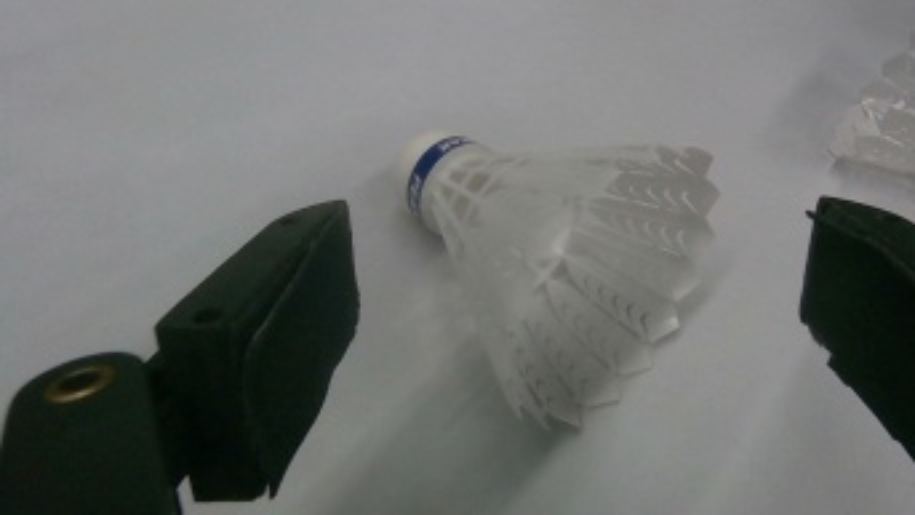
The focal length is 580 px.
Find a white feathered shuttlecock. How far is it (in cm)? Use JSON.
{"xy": [566, 316], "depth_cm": 14.9}
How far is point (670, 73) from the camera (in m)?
0.23
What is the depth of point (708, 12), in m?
0.26
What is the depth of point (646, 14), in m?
0.25
